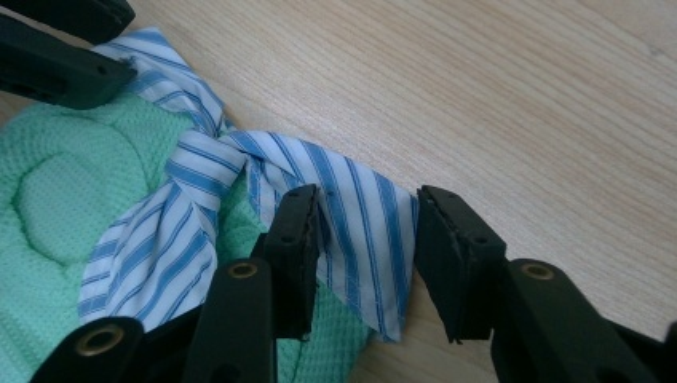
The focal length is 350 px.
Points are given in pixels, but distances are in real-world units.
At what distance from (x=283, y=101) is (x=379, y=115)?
0.035 m

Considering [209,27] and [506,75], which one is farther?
[209,27]

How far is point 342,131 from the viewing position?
0.399 ft

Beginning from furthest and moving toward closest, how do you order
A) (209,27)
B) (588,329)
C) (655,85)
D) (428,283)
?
1. (209,27)
2. (655,85)
3. (428,283)
4. (588,329)

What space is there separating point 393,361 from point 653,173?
9.8cm

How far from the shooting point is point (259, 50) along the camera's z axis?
132 millimetres

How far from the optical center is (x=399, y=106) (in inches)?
4.72

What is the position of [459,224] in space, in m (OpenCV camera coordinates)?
(0.025, 0.007, 0.073)

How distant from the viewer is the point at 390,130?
0.119 m

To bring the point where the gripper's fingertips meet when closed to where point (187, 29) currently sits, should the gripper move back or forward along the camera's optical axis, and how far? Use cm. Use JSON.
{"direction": "forward", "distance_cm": 2.5}

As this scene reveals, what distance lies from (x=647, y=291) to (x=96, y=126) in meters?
0.187

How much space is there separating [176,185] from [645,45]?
158mm

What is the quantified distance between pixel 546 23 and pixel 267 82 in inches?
3.91

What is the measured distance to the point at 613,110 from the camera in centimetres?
10.9

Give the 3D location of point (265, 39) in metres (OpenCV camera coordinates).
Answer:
(-0.027, -0.058, 0.132)

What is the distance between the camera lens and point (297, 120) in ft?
0.410

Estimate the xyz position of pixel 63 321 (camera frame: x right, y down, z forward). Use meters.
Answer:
(-0.081, 0.039, 0.102)

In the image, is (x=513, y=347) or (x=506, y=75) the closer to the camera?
(x=513, y=347)

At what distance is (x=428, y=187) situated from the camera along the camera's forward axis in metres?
0.090

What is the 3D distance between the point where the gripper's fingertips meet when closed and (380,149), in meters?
0.023

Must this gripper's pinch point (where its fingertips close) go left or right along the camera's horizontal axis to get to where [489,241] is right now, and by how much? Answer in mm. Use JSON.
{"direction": "right", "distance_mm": 20}

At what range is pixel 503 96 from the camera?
0.115 metres

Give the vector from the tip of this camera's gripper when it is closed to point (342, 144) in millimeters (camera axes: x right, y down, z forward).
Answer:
(-7, -23, 9)

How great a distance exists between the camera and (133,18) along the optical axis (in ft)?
0.429

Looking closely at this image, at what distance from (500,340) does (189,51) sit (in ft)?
0.464

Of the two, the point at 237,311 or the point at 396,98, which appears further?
the point at 396,98

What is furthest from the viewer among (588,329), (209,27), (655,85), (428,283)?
(209,27)
